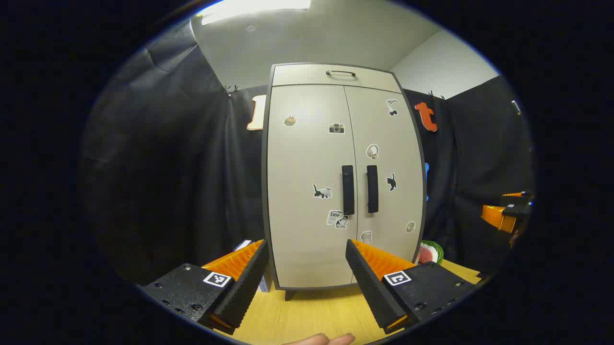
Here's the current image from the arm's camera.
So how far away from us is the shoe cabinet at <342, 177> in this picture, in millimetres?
375 millimeters.
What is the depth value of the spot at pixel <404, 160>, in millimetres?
407 millimeters.
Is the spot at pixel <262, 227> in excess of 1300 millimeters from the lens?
No.
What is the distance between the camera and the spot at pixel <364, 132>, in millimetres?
417 millimeters.
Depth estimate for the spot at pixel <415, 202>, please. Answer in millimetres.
393 millimeters.
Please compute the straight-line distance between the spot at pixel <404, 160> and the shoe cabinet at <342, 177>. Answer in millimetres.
226 millimeters.
